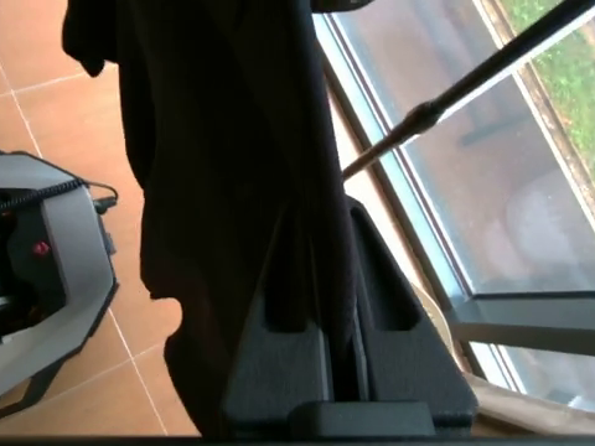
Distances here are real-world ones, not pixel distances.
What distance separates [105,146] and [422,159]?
97.7 centimetres

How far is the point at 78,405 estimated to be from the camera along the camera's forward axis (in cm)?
99.2

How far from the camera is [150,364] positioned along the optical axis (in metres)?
1.069

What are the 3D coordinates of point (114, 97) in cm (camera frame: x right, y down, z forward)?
(-54.3, -37.4, 118.1)

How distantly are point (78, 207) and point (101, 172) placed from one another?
0.213 metres

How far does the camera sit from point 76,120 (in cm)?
113.5

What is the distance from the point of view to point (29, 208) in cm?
91.2

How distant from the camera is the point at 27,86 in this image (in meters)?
1.111

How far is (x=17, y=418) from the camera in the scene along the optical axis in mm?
949

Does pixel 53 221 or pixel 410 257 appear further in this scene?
pixel 410 257

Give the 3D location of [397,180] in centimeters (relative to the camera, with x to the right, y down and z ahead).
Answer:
(33.4, -14.2, 133.9)

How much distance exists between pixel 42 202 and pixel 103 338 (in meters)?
0.387

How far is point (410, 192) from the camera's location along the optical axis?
135.2cm

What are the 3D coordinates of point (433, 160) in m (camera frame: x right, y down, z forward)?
(0.444, -0.204, 1.309)

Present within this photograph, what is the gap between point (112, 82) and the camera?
119.7 centimetres

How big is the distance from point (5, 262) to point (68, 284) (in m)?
0.149

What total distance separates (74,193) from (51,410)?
0.541 m

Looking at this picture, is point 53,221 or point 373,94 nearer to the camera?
point 53,221

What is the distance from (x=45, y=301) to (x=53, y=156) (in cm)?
43.3

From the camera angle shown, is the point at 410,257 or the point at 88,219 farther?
the point at 410,257

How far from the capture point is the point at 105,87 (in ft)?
3.886
